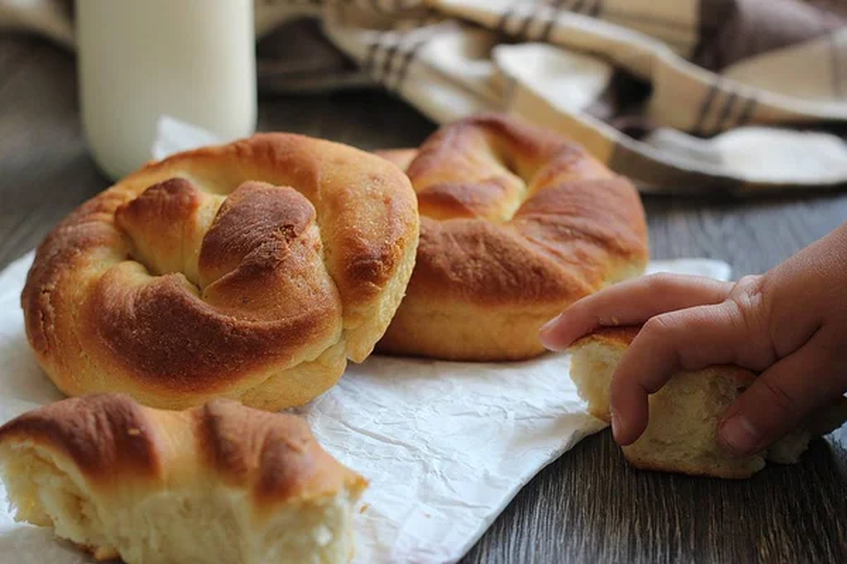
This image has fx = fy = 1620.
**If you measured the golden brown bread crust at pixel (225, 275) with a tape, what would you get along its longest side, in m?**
~0.110 m.

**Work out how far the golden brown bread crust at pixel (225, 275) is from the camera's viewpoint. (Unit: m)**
~0.435 m.

